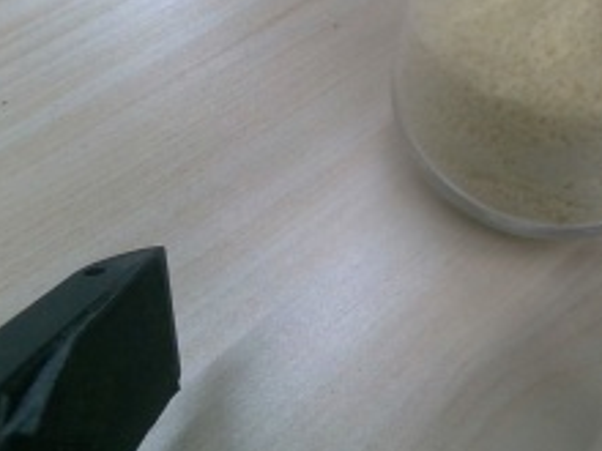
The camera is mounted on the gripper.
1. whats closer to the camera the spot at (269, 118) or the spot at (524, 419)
the spot at (524, 419)
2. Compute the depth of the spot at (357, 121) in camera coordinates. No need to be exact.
17 cm
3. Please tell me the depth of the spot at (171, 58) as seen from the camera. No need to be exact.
18 cm
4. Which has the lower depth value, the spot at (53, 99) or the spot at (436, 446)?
the spot at (436, 446)
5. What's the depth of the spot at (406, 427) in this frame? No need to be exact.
13 cm
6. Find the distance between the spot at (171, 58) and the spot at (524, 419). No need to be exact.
14 cm
